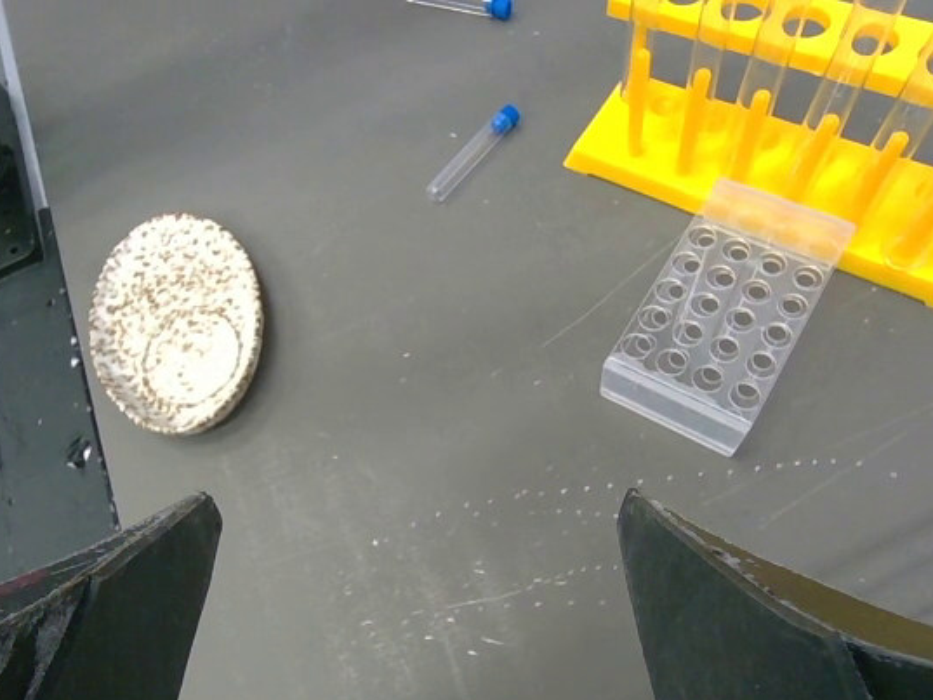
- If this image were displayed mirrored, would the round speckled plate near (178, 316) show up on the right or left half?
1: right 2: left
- 1
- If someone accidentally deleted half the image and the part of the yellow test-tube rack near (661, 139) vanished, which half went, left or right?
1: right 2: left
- 1
